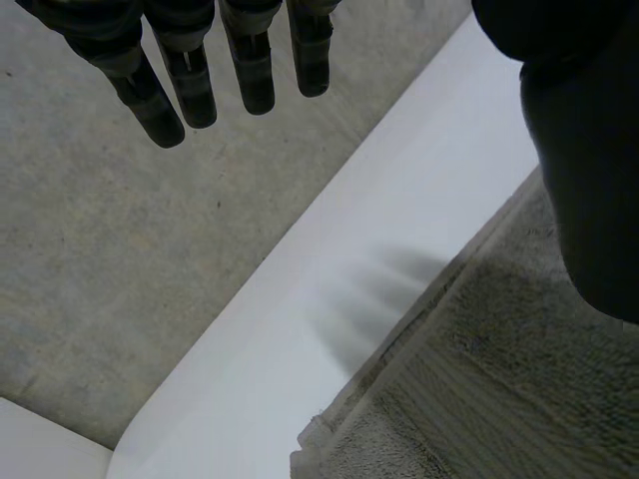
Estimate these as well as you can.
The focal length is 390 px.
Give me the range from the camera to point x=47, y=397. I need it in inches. 20.3 in
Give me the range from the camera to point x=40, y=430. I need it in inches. 19.3 in
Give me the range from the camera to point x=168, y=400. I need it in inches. 19.2 in
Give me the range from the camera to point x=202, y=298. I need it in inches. 21.9 in
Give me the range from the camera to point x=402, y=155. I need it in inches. 17.2 in
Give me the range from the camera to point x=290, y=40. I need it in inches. 21.0 in
